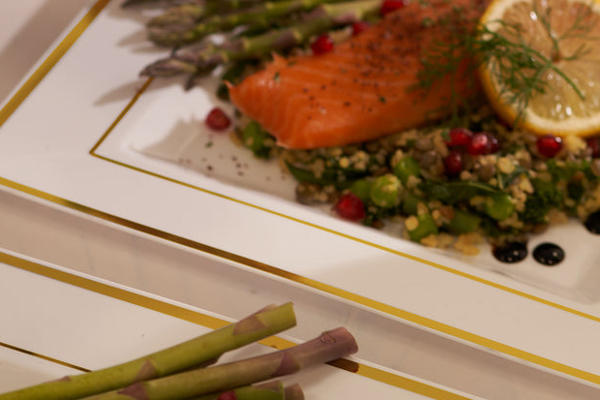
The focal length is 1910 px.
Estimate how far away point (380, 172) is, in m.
0.60
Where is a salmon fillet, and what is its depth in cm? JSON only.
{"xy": [387, 70], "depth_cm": 61.1}
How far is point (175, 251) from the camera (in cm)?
57.8
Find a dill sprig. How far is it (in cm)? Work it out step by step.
Position in the image: (509, 53)
Endpoints: (420, 58), (587, 48)
Apparent size = sqrt((587 - 420)**2 + (58 - 48)**2) = 167 px
Physical size ~ 5.3 cm
Depth = focal length * physical size / apparent size = 1910 * 5.3 / 167 = 60.6 cm
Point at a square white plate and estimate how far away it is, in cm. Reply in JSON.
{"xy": [546, 316], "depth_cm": 54.8}
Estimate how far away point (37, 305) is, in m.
0.54
